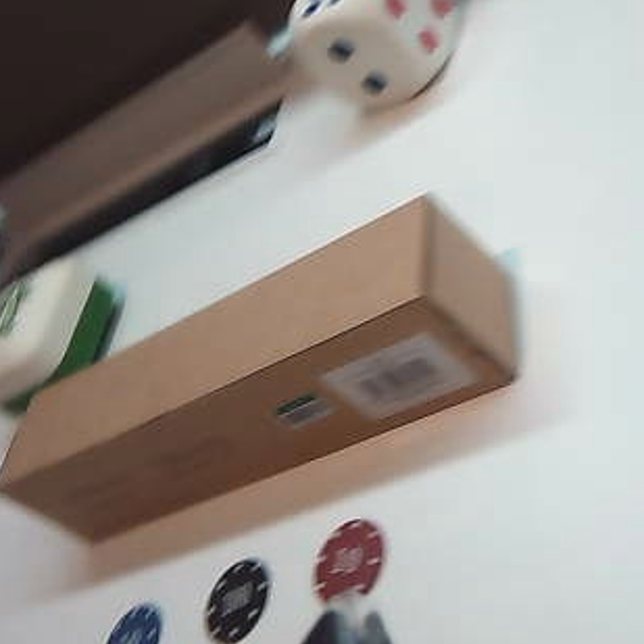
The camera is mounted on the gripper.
How wide should I open the fingers to get around the box at pixel 388,326, in cm? A rough figure will do.
Looks like 9 cm.
Give an estimate of the distance between the red chip at pixel 351,559 and the box at pixel 388,326. (Unit: cm) A rough figure will do.
They're about 10 cm apart.
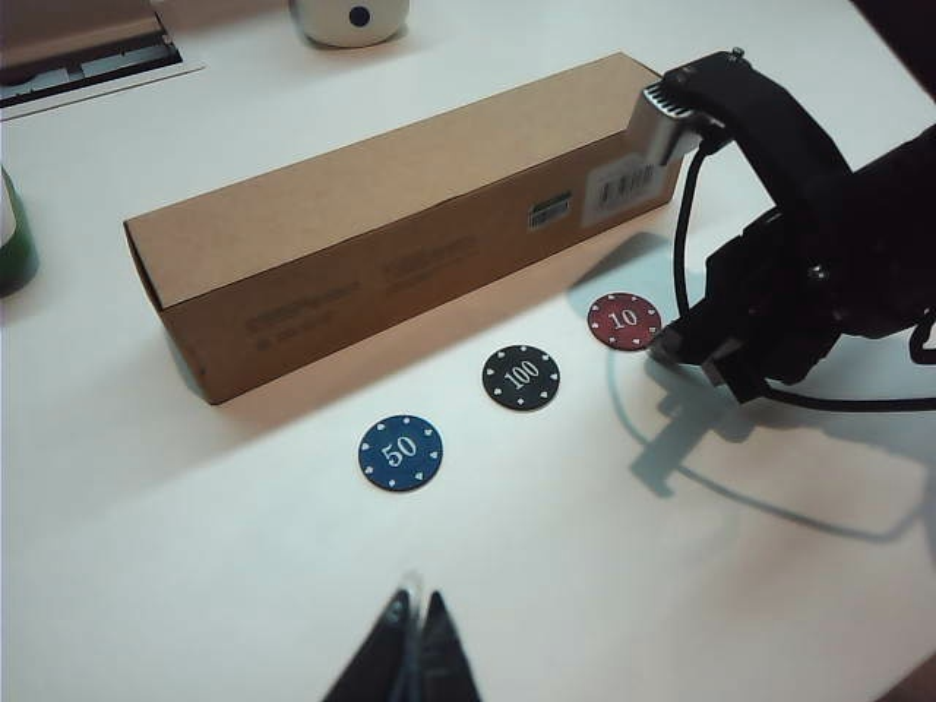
How wide should I open the fingers to get around the red chip at pixel 625,321, in cm? A rough figure will do.
Looks like 4 cm.
Give an estimate of the distance between the barcode label at pixel 625,182 and the red chip at pixel 625,321. (Unit: cm) A rough figure will do.
They're about 8 cm apart.
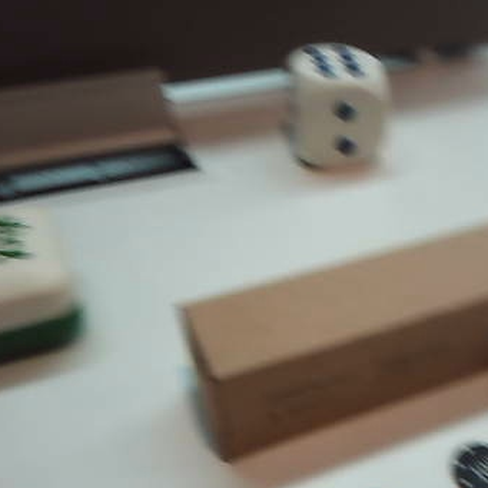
How wide should I open the fingers to get around the white die at pixel 338,106, in cm? A rough figure will do.
Looks like 9 cm.
Give an estimate of the distance between the white die at pixel 338,106 and the box at pixel 304,352. (Unit: cm) A rough figure will do.
They're about 30 cm apart.
